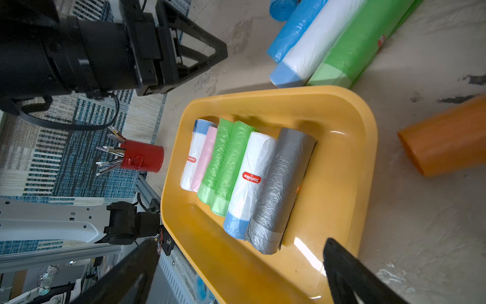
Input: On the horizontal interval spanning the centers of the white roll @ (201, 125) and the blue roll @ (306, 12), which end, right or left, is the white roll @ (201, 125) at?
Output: Left
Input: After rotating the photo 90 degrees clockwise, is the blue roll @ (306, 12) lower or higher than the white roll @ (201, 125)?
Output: Lower
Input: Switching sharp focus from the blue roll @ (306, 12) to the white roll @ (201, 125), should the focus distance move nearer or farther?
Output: Farther
